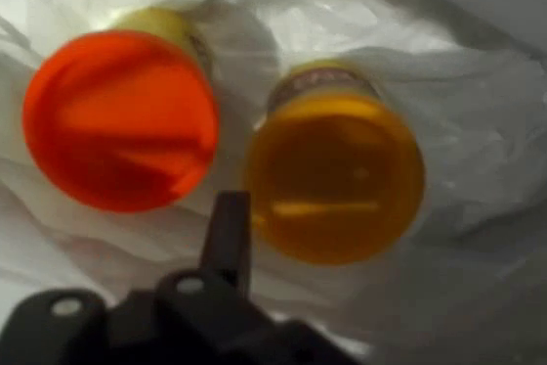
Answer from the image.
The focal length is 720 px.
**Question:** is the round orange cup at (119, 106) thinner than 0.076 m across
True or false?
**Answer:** true

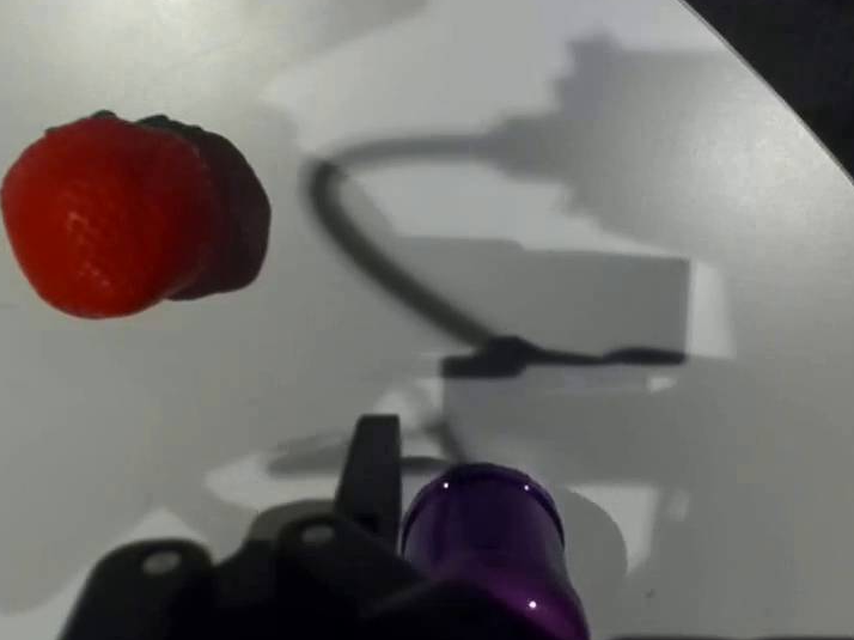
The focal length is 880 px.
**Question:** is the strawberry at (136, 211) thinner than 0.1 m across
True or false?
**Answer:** true

